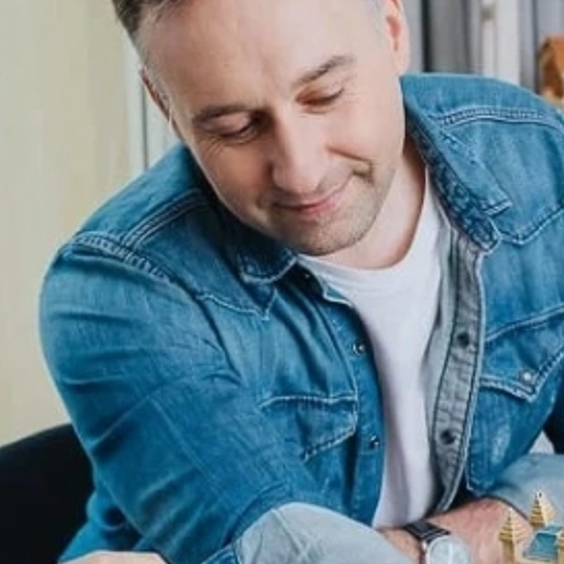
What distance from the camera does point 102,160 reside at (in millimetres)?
3622

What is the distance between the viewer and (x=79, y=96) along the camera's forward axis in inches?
141

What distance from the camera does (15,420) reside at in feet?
11.8

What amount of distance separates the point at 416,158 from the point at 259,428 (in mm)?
362

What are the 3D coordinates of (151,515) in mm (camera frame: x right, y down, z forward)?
(-101, 181, 1752)

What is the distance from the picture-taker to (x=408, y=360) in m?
1.92

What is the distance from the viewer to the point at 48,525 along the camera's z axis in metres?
2.15

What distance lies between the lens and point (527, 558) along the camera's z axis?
1.54 m

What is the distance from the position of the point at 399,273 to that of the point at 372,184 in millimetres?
129

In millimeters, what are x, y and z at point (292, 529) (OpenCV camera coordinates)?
(8, 180, 1642)

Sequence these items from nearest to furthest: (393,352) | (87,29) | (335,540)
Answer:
(335,540)
(393,352)
(87,29)

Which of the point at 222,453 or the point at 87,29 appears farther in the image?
the point at 87,29

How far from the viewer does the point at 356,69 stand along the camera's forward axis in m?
1.77

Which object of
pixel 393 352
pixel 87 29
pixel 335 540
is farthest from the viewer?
pixel 87 29

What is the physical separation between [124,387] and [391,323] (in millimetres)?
256

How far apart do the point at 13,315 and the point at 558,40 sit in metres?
0.95

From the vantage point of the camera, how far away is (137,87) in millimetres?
3601

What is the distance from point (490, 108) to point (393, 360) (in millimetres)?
271

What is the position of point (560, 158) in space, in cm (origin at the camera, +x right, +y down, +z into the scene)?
(25, -11, 204)

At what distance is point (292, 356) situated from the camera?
6.11ft

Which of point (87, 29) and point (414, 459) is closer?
point (414, 459)

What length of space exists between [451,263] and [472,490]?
0.20m
